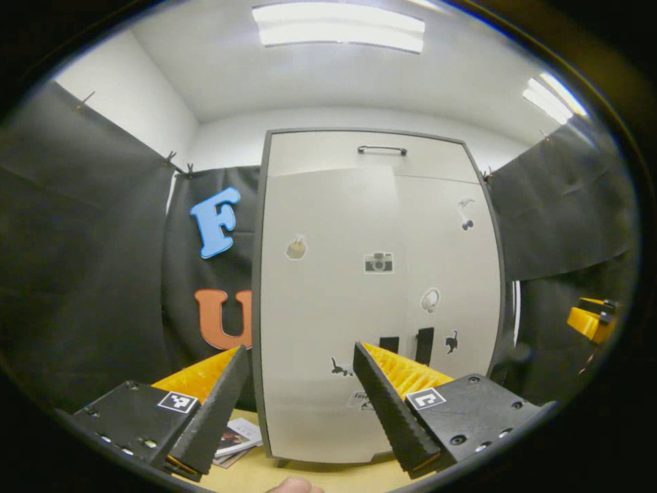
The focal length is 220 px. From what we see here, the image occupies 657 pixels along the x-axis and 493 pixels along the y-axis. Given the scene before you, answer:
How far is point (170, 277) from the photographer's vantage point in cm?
78.2

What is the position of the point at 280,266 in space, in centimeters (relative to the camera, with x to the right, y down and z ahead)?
(-8.1, 3.9, 36.4)

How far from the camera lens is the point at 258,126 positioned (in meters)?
1.39

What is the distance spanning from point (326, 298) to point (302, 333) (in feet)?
0.26

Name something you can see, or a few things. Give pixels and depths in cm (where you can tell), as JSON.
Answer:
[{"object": "wooden table", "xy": [311, 476]}, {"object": "grey cabinet", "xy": [375, 147], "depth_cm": 45.8}]

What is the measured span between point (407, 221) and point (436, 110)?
1756mm

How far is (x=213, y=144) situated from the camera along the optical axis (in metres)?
1.33

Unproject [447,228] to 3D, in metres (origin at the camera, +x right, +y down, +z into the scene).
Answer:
(0.248, -0.043, 0.406)

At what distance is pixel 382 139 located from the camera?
46.8 centimetres

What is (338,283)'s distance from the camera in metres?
0.36

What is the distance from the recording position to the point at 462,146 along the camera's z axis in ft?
1.60

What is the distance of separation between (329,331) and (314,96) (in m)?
1.81

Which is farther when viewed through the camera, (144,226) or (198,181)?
(198,181)

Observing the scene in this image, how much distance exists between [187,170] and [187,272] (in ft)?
2.11

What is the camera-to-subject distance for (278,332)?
335 mm

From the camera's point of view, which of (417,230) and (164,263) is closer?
(417,230)

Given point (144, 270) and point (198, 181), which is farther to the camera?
point (198, 181)

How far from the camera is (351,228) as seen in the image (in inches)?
15.00
